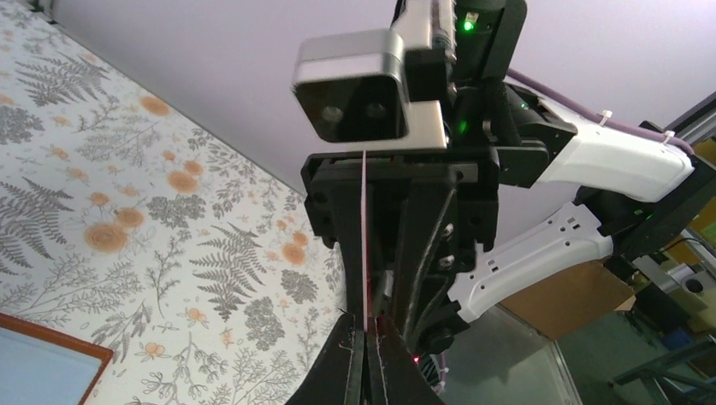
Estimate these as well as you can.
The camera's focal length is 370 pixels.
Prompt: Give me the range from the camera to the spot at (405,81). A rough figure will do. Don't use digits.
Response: one hundred thirty-nine millimetres

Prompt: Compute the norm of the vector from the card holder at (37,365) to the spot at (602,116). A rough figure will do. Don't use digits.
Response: five hundred twenty millimetres

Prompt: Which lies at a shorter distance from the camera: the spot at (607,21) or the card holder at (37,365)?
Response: the card holder at (37,365)

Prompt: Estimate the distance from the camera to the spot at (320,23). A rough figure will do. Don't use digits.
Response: six hundred sixteen millimetres

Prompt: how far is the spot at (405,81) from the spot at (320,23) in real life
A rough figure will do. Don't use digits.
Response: five hundred forty-six millimetres

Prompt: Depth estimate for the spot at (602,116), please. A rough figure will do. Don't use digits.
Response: three hundred twenty-four millimetres

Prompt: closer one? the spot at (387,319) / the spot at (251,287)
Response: the spot at (387,319)

